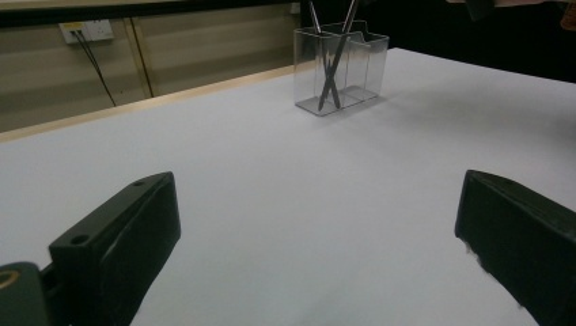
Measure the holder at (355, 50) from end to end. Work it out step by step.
Real span ~ 12.2 cm
Edge pixels: (340, 23), (340, 109)
Span in the image = 109 - 23 = 86 px
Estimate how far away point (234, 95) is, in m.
0.457
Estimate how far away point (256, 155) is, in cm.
31.5
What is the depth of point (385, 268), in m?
0.197
